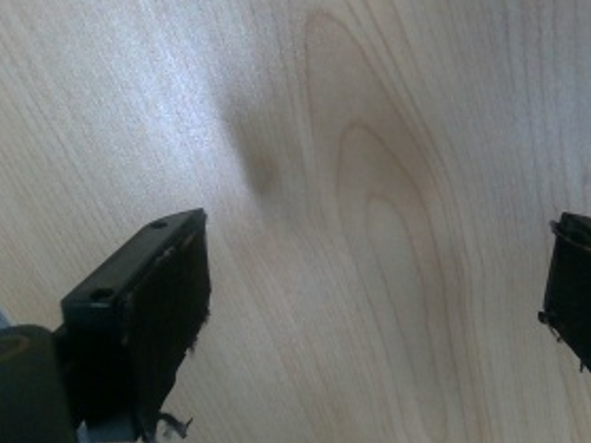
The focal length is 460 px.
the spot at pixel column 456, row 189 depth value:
131mm.
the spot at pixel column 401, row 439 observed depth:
170mm.
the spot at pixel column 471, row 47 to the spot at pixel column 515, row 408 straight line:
128mm.
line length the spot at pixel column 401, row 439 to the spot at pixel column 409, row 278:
70mm.
